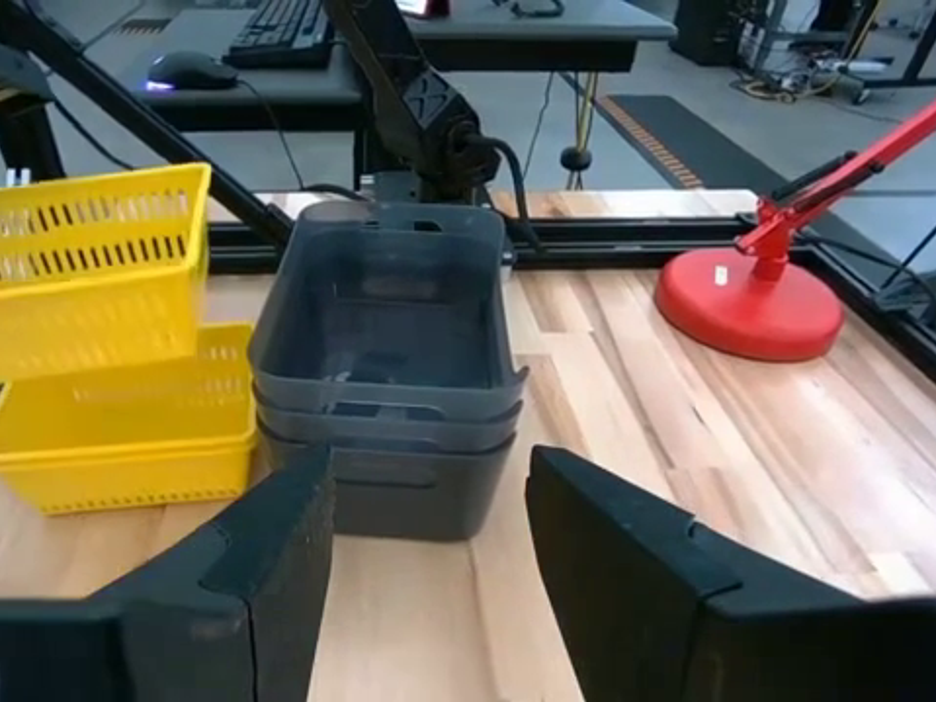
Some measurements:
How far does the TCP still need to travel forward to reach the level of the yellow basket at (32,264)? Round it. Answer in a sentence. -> Moving straight along its axis, the tool tip reaches the level of the yellow basket at (32,264) after 10 inches.
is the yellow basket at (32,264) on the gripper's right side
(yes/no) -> no
